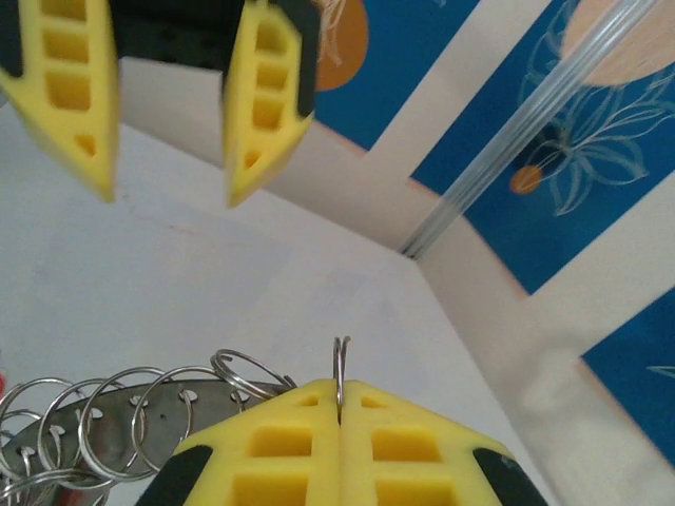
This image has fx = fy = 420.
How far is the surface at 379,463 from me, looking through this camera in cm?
around 6.0cm
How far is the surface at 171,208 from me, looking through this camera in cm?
around 48.8cm
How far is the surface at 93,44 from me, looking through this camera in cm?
around 11.5cm
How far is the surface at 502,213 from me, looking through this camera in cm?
around 78.1cm
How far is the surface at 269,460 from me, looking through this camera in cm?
around 6.1cm
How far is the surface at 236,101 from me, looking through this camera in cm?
around 13.3cm
